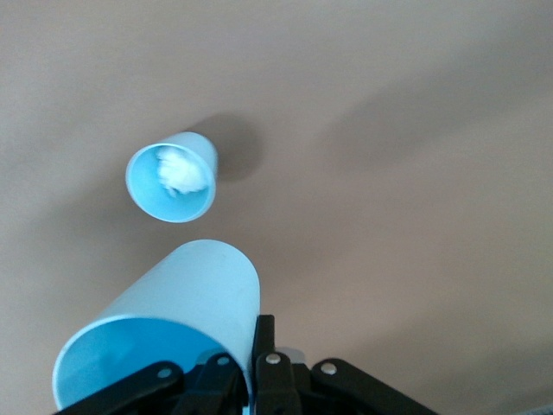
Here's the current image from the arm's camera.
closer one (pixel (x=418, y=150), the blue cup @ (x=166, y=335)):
The blue cup @ (x=166, y=335)
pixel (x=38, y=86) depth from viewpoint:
32.5 centimeters
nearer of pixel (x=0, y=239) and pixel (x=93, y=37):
Pixel (x=93, y=37)
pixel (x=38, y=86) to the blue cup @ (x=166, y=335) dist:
29.6 centimeters
